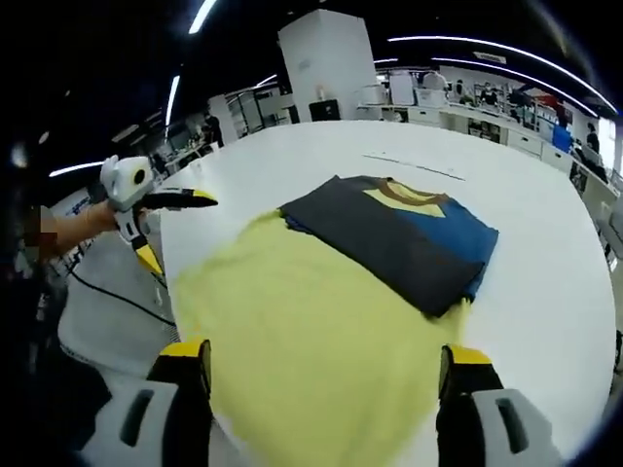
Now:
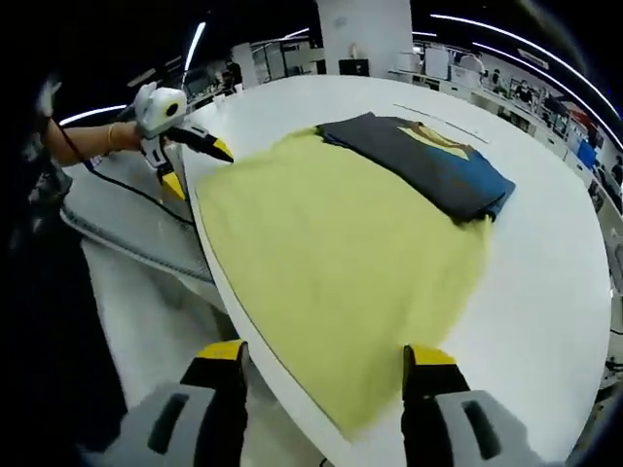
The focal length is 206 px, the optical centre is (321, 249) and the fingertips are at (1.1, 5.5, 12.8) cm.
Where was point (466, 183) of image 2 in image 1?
[440, 255]
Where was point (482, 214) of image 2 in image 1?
[458, 298]
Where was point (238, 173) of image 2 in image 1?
[209, 271]
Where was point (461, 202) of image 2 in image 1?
[433, 291]
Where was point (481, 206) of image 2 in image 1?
[456, 292]
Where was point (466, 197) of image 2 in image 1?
[439, 280]
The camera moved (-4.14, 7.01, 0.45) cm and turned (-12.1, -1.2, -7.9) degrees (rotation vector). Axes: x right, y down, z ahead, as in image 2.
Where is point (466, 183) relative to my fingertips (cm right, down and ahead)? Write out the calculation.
In image 1: (440, 255)
Lens distortion: too large to triangulate
Estimated depth ≈ 21.3 cm
Right of the camera ≈ 19.1 cm
Down from the camera ≈ -8.8 cm
Offset = (right, down, depth) − fingertips = (19.1, -8.8, 21.3) − (1.1, 5.5, 12.8) = (18.0, -14.3, 8.5) cm
Would the fingertips close on that exact spot? no
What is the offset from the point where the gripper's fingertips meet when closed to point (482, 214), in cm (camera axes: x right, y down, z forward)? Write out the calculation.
In image 1: (458, 298)
Lens distortion: too large to triangulate
Estimated depth ≈ 17.7 cm
Right of the camera ≈ 18.0 cm
Down from the camera ≈ -3.9 cm
Offset = (right, down, depth) − fingertips = (18.0, -3.9, 17.7) − (1.1, 5.5, 12.8) = (16.9, -9.4, 4.9) cm
Would the fingertips close on that exact spot? no
